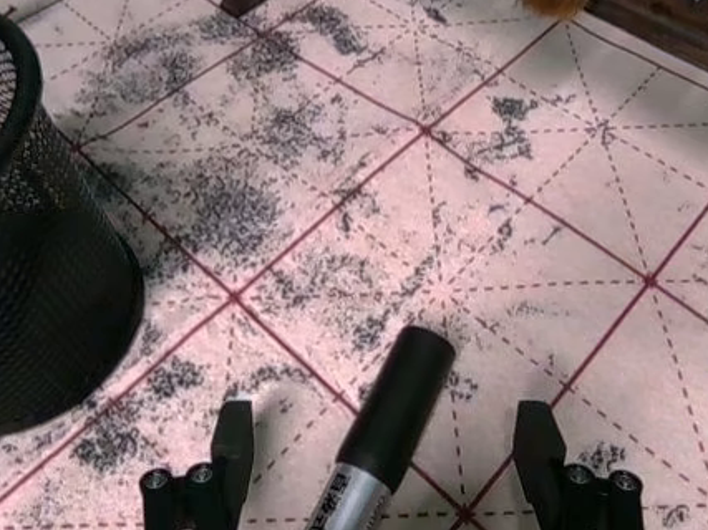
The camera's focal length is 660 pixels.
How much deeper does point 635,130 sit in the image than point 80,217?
2.9 inches.
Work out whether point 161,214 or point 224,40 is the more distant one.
Point 224,40.
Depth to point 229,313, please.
8.8 inches.
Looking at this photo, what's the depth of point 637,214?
9.4 inches.
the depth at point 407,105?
10.7 inches.
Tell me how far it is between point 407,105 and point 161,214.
4.3 inches.
